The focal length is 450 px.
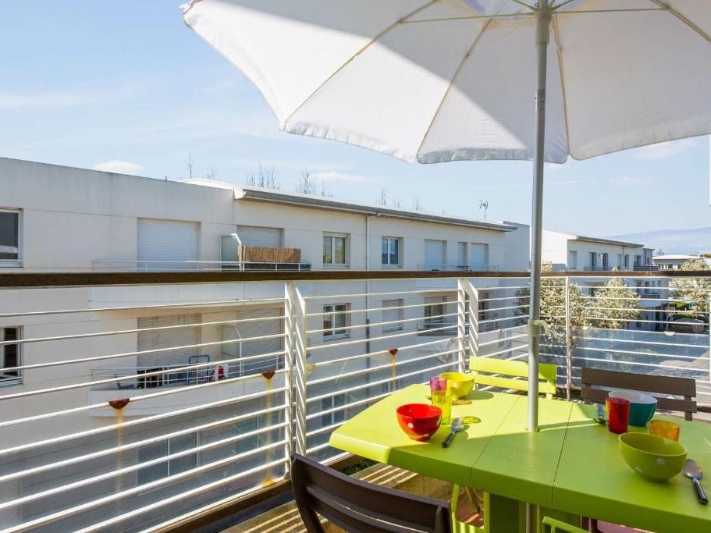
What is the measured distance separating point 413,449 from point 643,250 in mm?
34792

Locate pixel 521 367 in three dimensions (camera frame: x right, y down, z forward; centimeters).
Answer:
(83, 50, 224)

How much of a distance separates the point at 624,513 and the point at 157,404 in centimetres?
1028

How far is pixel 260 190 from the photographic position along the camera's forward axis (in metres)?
12.1

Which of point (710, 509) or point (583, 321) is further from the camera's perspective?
point (583, 321)

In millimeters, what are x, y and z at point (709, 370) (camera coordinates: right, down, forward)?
(2469, 725, 3109)

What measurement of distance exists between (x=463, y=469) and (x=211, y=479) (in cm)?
799

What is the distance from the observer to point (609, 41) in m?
1.98

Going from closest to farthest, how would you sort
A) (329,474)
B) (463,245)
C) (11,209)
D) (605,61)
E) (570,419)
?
(329,474)
(570,419)
(605,61)
(11,209)
(463,245)

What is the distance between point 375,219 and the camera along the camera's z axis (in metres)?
14.8

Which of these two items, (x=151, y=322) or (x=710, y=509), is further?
(x=151, y=322)

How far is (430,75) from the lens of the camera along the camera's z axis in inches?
87.1

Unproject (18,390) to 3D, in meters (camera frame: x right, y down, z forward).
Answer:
(-6.26, 2.31, 8.40)

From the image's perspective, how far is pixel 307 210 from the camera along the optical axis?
1337cm

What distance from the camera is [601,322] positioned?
16.5 metres

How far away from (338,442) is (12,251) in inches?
396

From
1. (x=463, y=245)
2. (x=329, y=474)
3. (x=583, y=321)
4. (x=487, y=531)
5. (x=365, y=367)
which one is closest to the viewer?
(x=329, y=474)

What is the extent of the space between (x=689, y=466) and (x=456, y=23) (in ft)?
6.12

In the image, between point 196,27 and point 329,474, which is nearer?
point 329,474

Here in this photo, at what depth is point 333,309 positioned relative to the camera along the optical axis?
44.3ft

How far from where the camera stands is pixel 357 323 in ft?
44.4

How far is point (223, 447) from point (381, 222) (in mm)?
8795

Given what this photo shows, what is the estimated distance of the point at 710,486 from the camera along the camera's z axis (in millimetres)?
1138
